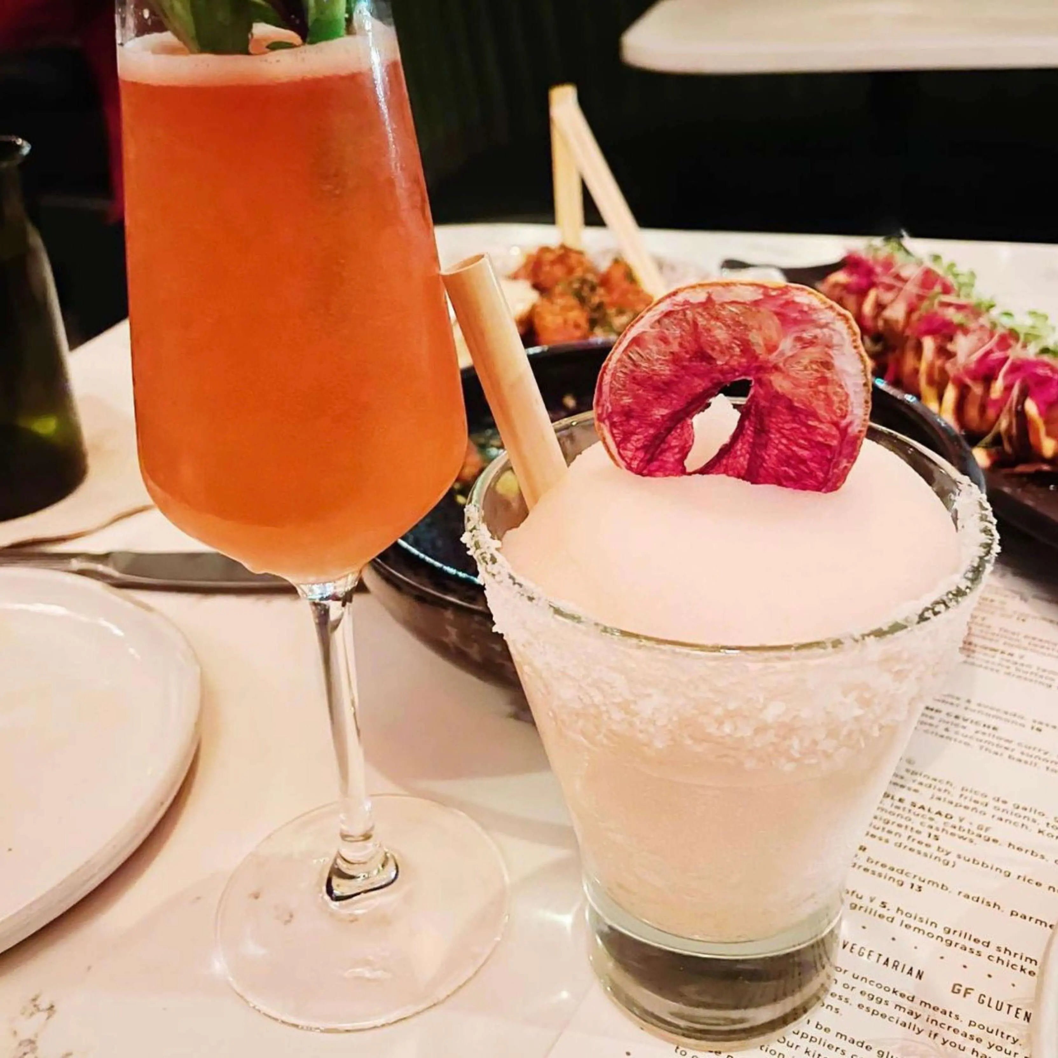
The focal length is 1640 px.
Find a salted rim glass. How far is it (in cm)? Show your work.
Pixel: (719, 772)
Endpoints: (693, 1037), (873, 429)
Apparent size = √((873 - 693)² + (1037 - 429)²) = 634 px
Physical size ≈ 12.1 cm
Depth = focal length × physical size / apparent size = 1640 × 12.1 / 634 = 31.3 cm
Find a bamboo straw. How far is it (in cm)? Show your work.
Pixel: (506, 374)
Endpoints: (463, 260), (546, 491)
Apparent size = √((546 - 463)² + (491 - 260)²) = 245 px
Physical size ≈ 5.0 cm
Depth = focal length × physical size / apparent size = 1640 × 5.0 / 245 = 33.5 cm
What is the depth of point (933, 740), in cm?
40.0
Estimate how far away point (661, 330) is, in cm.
32.3
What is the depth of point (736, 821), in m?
0.310
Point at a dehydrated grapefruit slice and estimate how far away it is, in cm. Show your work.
Pixel: (722, 353)
Endpoints: (597, 383), (870, 387)
Apparent size = √((870 - 597)² + (387 - 383)²) = 273 px
Physical size ≈ 5.3 cm
Depth = focal length × physical size / apparent size = 1640 × 5.3 / 273 = 31.8 cm
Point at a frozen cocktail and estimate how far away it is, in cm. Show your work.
Pixel: (727, 642)
Endpoints: (706, 1039), (753, 283)
Apparent size = √((753 - 706)² + (1039 - 283)²) = 757 px
Physical size ≈ 14.4 cm
Depth = focal length × physical size / apparent size = 1640 × 14.4 / 757 = 31.2 cm
